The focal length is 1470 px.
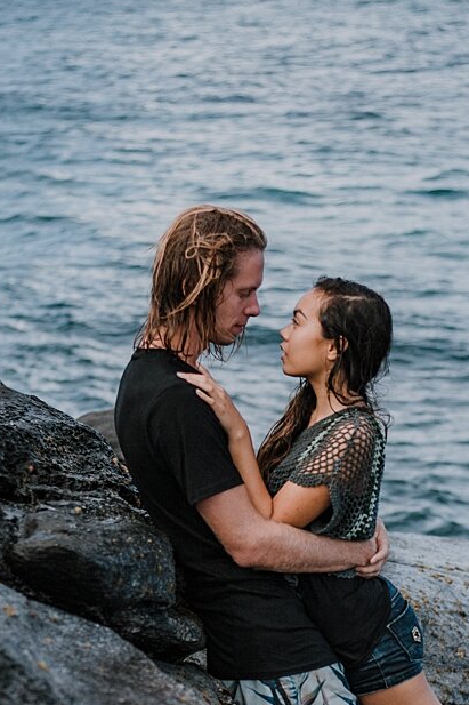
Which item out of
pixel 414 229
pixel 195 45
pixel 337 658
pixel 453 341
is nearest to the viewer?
pixel 337 658

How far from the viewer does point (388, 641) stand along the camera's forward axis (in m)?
5.15

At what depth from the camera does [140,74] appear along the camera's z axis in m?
67.2

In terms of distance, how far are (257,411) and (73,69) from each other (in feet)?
169

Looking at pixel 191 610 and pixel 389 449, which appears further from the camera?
pixel 389 449

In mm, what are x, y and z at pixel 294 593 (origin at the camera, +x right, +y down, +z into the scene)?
(214, 853, 5146)

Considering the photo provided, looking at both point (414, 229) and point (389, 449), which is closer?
point (389, 449)

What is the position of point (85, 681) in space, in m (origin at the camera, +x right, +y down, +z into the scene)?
(-0.44, 0.95, 4.21)

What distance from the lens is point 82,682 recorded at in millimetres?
4193

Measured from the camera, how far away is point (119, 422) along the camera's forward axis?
17.0 ft

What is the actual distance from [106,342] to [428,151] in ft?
77.6

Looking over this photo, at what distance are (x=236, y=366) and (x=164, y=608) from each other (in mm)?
17354

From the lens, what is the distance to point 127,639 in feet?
16.6

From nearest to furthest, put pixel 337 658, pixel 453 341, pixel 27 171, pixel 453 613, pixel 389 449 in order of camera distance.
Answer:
pixel 337 658 → pixel 453 613 → pixel 389 449 → pixel 453 341 → pixel 27 171

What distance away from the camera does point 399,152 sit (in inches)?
1767

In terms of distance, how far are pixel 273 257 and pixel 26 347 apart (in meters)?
7.87

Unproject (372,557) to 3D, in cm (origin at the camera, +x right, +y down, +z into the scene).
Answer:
(49, 73, 517)

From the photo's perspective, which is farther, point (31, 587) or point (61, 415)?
point (61, 415)

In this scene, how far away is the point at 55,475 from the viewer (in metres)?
5.87

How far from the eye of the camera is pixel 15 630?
13.7 feet

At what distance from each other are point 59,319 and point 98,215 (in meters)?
10.9

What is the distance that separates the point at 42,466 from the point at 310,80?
5978cm

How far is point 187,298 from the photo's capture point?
514 centimetres
